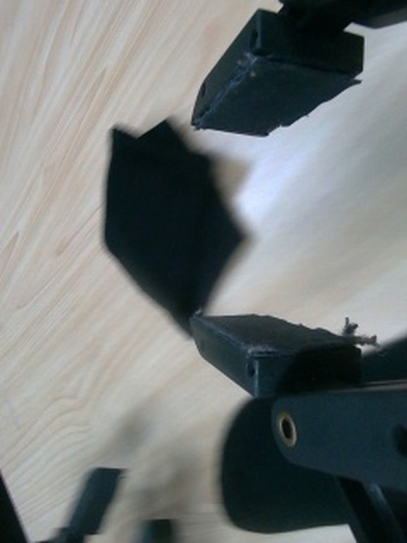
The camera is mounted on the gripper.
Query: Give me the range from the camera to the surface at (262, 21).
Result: About 2.6 inches
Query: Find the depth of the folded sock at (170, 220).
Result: About 8.7 inches
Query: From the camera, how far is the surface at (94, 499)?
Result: About 9.1 inches
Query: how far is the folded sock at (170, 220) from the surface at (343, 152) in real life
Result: About 4.0 inches
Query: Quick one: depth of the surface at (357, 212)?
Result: About 7.0 inches
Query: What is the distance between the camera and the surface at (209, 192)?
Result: About 8.4 inches
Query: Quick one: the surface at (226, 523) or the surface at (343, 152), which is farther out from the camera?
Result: The surface at (226, 523)
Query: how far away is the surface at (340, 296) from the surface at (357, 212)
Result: About 1.7 inches
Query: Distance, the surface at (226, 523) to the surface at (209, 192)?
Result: About 8.5 inches
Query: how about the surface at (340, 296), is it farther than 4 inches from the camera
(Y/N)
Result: Y
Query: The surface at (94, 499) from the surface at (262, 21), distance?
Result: About 10.4 inches
